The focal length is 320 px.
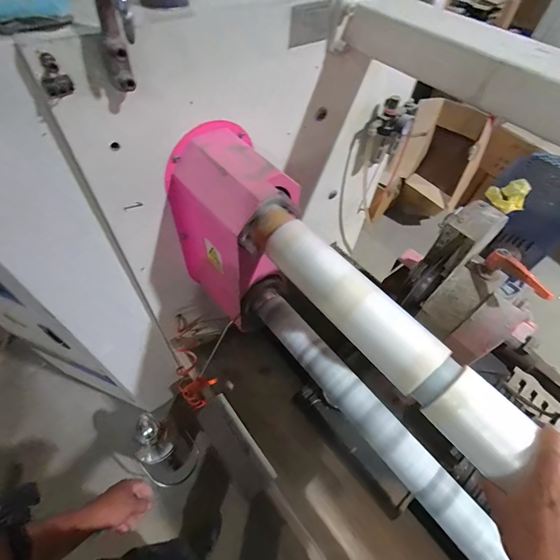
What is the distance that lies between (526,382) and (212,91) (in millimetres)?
1250

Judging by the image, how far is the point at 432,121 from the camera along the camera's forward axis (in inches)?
80.34

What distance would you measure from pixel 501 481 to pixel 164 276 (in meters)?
0.759

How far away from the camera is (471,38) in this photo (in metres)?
0.624

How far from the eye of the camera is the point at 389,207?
214.8 cm

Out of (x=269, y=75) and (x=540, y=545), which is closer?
(x=540, y=545)

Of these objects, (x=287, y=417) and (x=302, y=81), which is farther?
(x=287, y=417)

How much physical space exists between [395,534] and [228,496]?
2.054 feet

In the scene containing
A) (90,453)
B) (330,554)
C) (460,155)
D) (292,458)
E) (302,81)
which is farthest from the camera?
(460,155)

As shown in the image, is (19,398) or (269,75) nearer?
(269,75)

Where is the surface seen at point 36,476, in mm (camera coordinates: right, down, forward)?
(-952, 769, 1246)

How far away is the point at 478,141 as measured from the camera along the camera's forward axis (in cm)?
191.0

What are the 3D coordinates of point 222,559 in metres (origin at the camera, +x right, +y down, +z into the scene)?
(-0.197, 0.964, 1.097)

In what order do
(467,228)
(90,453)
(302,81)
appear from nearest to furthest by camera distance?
1. (467,228)
2. (302,81)
3. (90,453)

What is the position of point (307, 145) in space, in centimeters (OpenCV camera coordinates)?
(7.3, -35.3, 83.1)

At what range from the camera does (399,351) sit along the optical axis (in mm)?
424

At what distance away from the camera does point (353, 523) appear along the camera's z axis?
0.869 meters

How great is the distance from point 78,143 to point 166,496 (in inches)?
49.40

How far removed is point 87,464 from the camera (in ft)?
4.250

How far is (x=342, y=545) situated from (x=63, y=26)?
47.64 inches

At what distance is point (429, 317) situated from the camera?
52.7cm

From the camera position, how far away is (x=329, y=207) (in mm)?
1133

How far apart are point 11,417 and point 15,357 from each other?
9.78 inches
